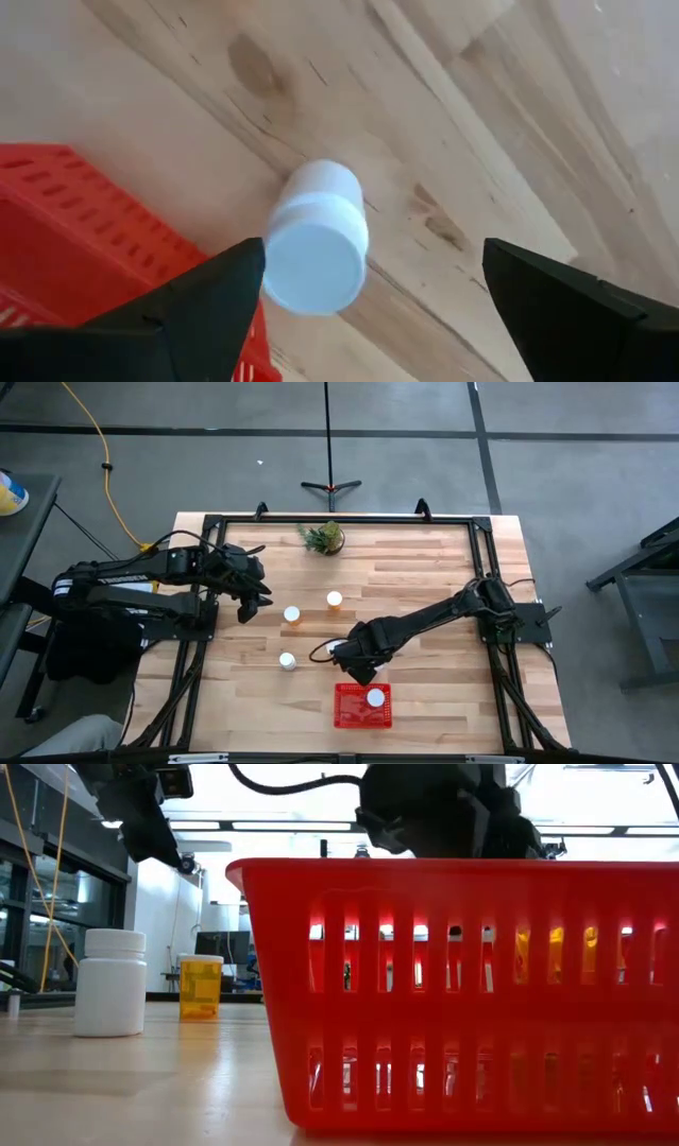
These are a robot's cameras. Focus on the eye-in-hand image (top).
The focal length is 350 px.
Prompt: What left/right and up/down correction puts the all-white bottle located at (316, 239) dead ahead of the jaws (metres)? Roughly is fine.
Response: left 0.02 / up 0.00

